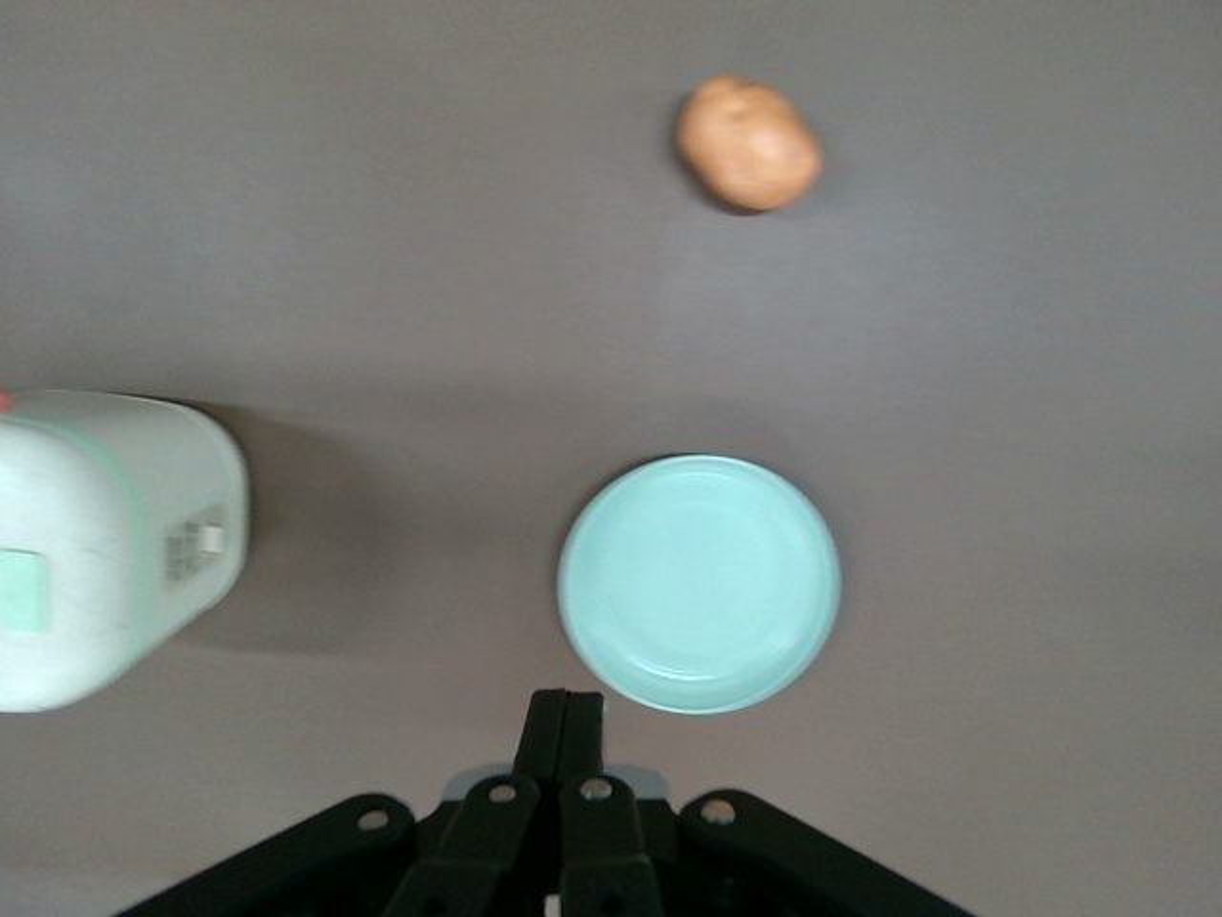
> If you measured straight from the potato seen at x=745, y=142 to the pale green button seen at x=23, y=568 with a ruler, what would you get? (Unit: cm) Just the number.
46.4
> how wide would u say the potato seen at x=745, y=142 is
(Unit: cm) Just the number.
7.0
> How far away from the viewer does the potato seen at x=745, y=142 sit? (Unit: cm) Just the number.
45.3
